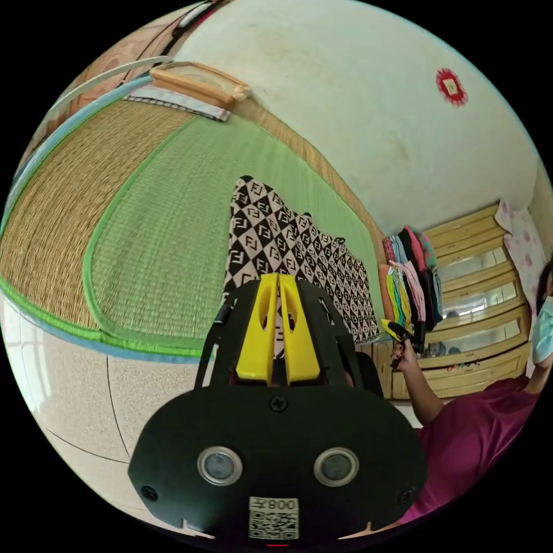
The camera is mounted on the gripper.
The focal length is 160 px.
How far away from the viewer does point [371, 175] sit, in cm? Looks like 101.0 centimeters.
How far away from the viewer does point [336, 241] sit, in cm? Looks like 61.0 centimeters.
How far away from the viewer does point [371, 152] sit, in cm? Looks like 81.1 centimeters.
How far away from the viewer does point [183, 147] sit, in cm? Looks like 27.7 centimeters.
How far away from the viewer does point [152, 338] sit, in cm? Looks like 18.1 centimeters.
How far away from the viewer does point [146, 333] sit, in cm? Looks like 17.6 centimeters.
